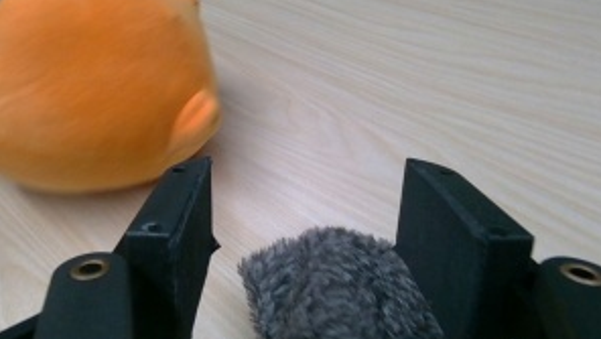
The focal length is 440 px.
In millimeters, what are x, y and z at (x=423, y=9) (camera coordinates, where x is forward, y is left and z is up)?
(358, -97, 128)

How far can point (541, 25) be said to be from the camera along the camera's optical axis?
32.8cm

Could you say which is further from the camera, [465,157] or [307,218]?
[465,157]

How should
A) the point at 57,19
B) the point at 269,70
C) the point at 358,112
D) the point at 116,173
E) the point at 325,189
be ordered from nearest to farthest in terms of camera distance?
1. the point at 57,19
2. the point at 116,173
3. the point at 325,189
4. the point at 358,112
5. the point at 269,70

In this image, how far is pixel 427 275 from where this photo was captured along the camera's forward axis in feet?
0.300

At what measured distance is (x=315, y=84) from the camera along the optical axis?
11.62 inches

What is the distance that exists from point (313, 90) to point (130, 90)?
13.0 cm

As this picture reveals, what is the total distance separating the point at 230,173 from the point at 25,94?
4.20 inches

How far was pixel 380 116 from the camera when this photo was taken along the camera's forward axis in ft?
0.877

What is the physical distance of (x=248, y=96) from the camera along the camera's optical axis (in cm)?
29.0

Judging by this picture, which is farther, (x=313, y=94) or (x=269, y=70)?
(x=269, y=70)

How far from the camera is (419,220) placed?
0.095m

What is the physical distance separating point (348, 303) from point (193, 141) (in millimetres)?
111

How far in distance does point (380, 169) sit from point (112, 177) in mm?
136

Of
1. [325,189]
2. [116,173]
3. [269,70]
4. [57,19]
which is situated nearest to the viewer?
[57,19]

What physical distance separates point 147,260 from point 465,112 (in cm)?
23.5

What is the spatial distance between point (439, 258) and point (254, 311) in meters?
0.097

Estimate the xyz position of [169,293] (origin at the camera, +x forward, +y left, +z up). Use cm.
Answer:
(7.1, 2.2, -2.0)

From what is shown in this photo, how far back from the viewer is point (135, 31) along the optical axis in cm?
19.3

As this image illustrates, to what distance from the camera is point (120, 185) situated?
0.706 ft

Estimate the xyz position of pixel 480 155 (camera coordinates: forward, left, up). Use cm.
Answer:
(24.0, -9.4, 0.8)

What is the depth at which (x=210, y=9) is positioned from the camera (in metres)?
0.389

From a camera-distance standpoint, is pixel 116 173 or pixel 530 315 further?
pixel 116 173
